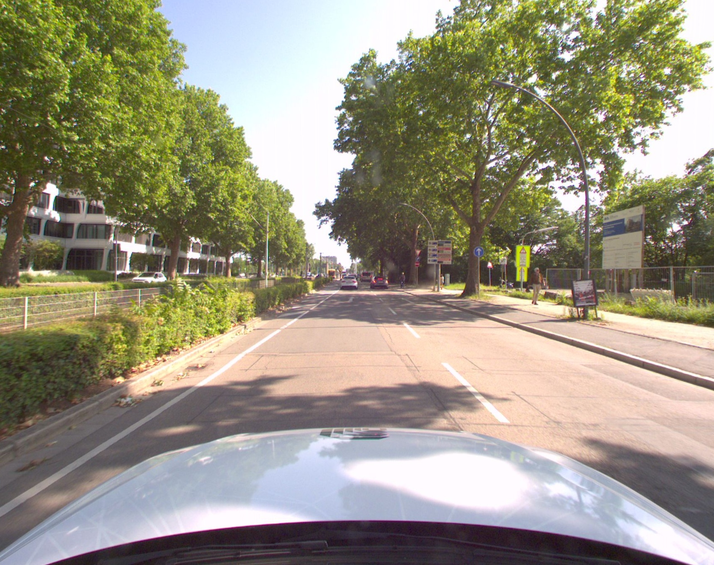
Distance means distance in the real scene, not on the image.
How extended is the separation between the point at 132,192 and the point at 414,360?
1188 inches

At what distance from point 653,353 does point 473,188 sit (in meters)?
19.4

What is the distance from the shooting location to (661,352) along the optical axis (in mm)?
8676

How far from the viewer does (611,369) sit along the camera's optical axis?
7.68m

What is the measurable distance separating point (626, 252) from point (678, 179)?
7588mm

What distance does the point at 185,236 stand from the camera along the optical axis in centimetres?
5485

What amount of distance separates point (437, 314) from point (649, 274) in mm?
22421

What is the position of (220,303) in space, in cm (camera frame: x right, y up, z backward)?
(-352, -53, -1037)

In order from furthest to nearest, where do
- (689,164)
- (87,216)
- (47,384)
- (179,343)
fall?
(87,216)
(689,164)
(179,343)
(47,384)

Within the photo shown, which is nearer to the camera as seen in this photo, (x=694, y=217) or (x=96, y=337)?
(x=96, y=337)

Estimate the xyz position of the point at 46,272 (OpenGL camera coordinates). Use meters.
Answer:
(-33.24, 1.12, -42.62)

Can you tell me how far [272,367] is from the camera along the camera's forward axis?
284 inches

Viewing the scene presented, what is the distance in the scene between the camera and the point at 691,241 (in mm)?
27449

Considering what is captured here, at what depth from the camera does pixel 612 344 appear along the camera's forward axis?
380 inches

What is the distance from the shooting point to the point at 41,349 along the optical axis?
4241mm

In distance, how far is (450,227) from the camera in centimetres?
4350

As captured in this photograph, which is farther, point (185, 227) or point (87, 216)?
point (87, 216)

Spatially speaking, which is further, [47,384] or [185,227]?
[185,227]

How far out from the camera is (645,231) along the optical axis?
2806 cm

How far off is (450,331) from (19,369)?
10179 mm

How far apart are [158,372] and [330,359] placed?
9.74 feet

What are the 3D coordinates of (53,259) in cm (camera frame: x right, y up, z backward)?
(-3191, 241, -4193)

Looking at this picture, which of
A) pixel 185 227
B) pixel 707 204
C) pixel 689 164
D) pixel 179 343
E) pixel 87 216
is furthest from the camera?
pixel 87 216
